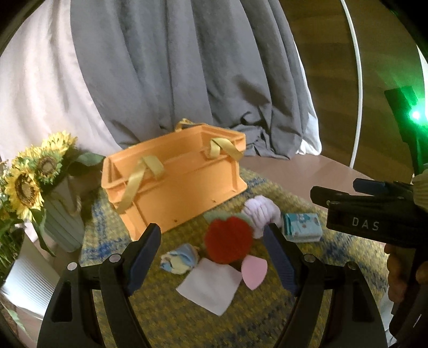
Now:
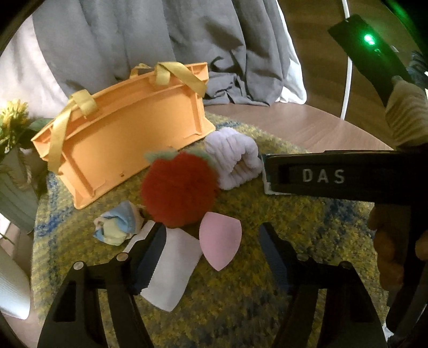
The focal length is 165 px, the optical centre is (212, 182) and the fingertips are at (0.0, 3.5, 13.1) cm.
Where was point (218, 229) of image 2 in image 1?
[254, 265]
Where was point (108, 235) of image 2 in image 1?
[175, 267]
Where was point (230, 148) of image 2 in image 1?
[262, 214]
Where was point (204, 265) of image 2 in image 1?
[242, 287]
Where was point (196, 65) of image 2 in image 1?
[237, 139]
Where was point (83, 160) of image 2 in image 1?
[145, 207]
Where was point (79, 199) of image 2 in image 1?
[137, 235]
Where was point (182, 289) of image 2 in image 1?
[228, 302]
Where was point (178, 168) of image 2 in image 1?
[229, 227]
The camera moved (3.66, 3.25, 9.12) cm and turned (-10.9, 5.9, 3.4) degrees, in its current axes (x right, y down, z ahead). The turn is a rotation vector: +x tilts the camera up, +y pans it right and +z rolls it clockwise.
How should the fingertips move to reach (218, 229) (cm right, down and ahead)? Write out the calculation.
Match in image 1: (254, 265)
Lens distortion: too large to triangulate
Estimated depth: about 13.4 cm
Right of the camera = (x - centre x) * depth / focal length = (218 - 212) * 13.4 / 165 = 0.5 cm
Down from the camera = (y - centre y) * depth / focal length = (229 - 182) * 13.4 / 165 = 3.8 cm
From the fingertips = (right, down, depth) - fingertips = (0.5, 3.8, 13.4) - (0.0, 3.5, 13.1) = (0.5, 0.3, 0.3) cm
Between the fingers? yes
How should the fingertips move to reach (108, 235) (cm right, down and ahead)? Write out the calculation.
Match in image 1: (175, 267)
Lens distortion: too large to triangulate
Estimated depth: about 14.1 cm
Right of the camera: about -10.9 cm
Down from the camera: about 5.6 cm
From the fingertips = (right, down, depth) - fingertips = (-10.9, 5.6, 14.1) - (0.0, 3.5, 13.1) = (-10.9, 2.1, 1.0) cm
Between the fingers? no
